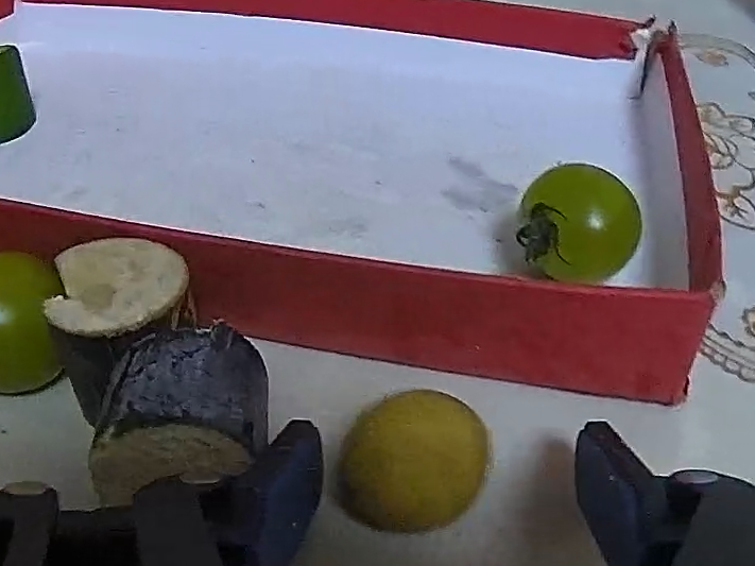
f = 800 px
What's the depth of the loose round yellow fruit in this frame? If something is missing from the image, reply "can't see it".
=> 14.6 cm
